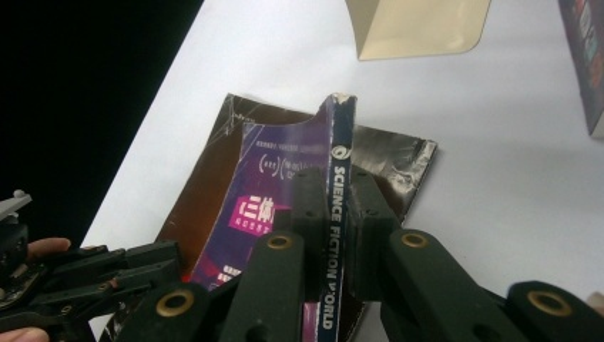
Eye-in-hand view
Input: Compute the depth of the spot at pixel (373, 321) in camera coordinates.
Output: ~16.6 cm.
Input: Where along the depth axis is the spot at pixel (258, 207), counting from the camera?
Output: ~22.6 cm.
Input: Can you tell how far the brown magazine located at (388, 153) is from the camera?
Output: ~19.8 cm.
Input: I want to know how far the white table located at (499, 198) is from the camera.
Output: ~15.7 cm.
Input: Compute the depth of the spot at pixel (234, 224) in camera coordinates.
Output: ~23.6 cm.
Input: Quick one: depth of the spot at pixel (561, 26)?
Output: ~17.1 cm.
